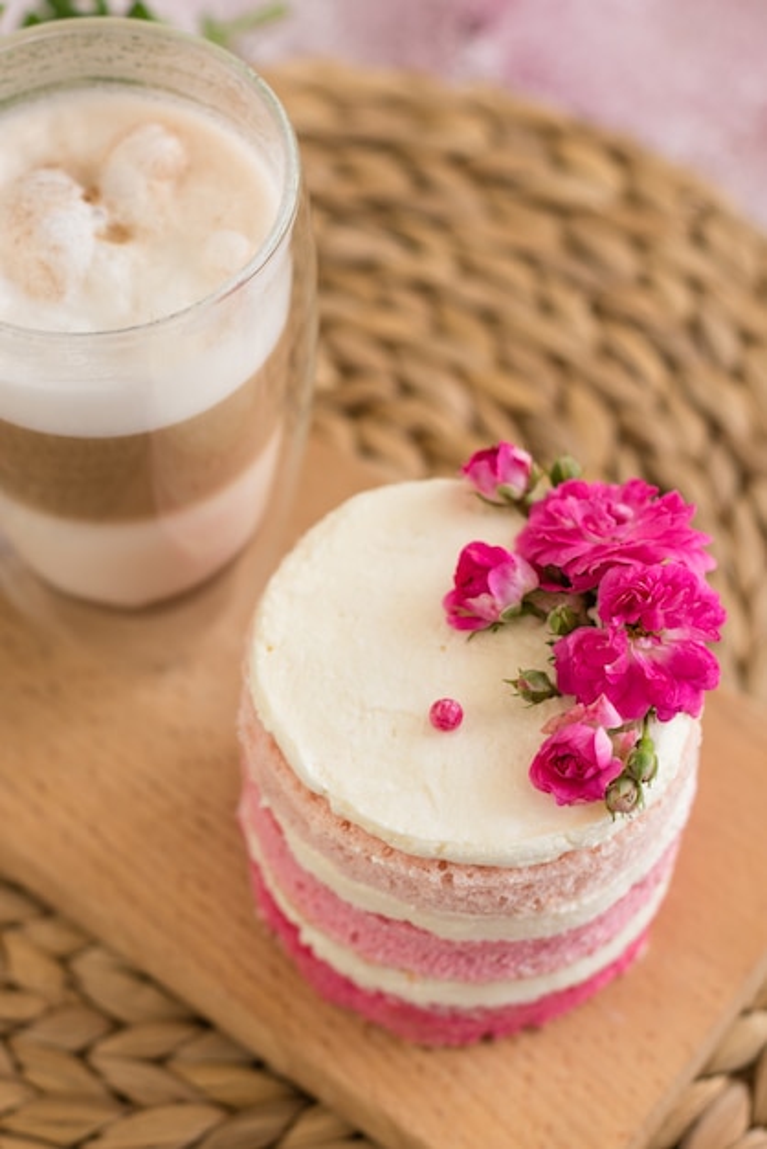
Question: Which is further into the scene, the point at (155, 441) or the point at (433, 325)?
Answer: the point at (433, 325)

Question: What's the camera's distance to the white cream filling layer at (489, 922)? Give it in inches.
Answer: approx. 22.1 inches

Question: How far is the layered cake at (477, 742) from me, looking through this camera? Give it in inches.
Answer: approx. 21.8 inches

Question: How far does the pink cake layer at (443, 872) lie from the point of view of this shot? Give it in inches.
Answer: approx. 21.5 inches

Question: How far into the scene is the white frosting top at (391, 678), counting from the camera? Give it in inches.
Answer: approx. 22.2 inches

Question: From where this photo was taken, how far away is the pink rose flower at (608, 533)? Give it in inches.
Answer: approx. 22.0 inches

